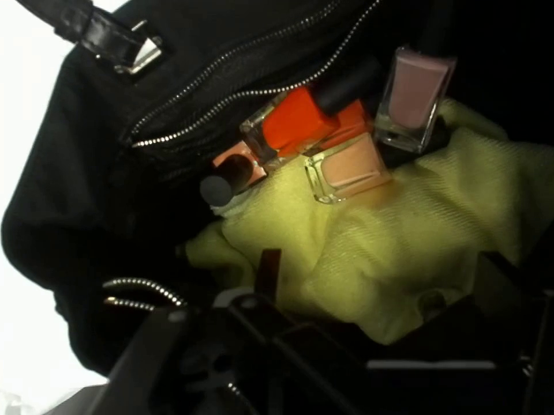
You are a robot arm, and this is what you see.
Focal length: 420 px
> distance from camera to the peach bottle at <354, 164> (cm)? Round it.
23 cm
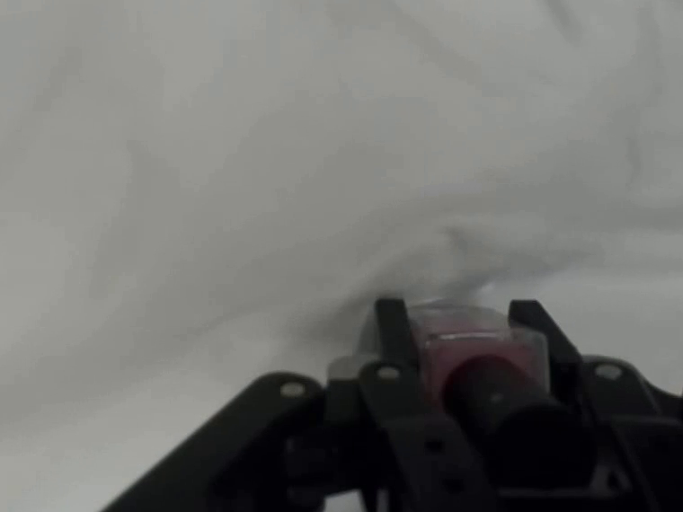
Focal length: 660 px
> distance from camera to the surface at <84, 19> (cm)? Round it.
16 cm
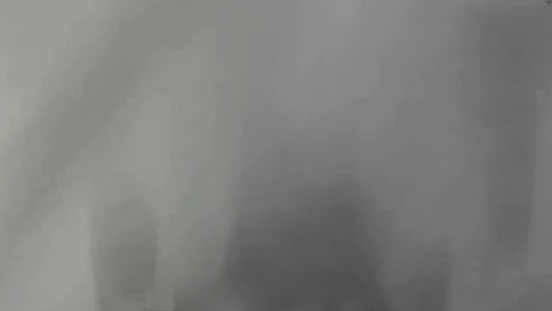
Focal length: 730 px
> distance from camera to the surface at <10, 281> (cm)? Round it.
18 cm
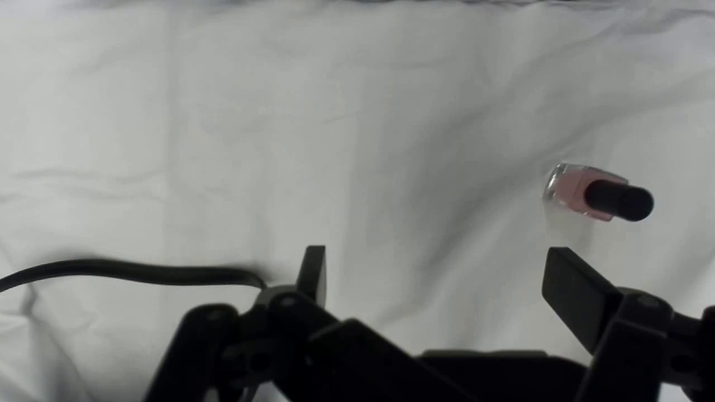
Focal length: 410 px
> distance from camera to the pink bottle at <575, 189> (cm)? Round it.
25 cm
